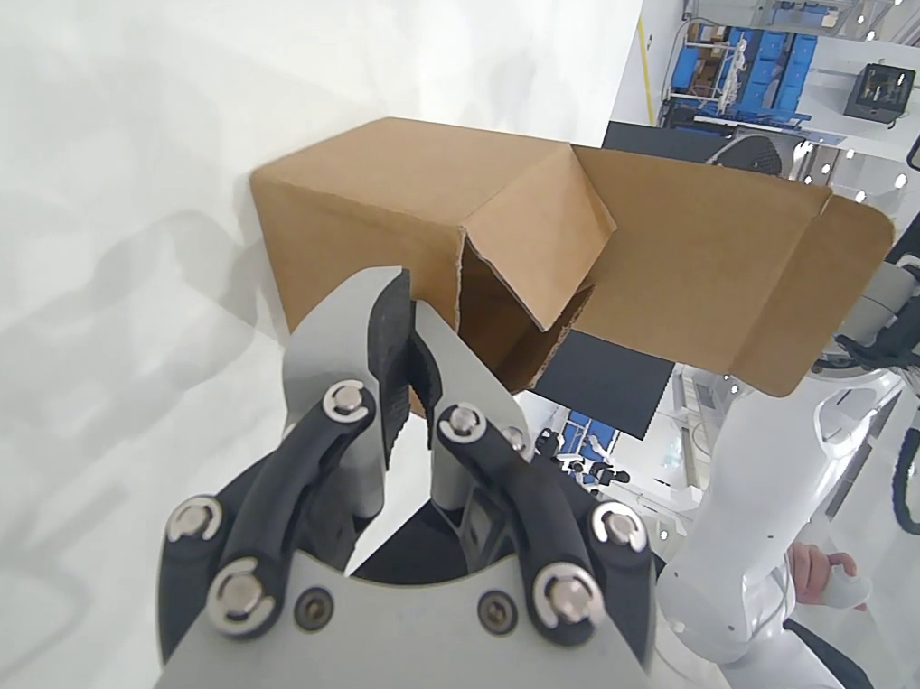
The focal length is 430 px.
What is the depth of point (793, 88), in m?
5.592
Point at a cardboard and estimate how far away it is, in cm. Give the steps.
Location: (715, 268)
Opposite edges: (261, 223), (845, 315)
Apparent size = √((845 - 261)² + (315 - 223)²) = 591 px
Actual size ≈ 20.2 cm
Distance from the camera = focal length · actual size / apparent size = 430 · 20.2 / 591 = 14.7 cm
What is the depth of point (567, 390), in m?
1.150
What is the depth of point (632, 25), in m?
0.497
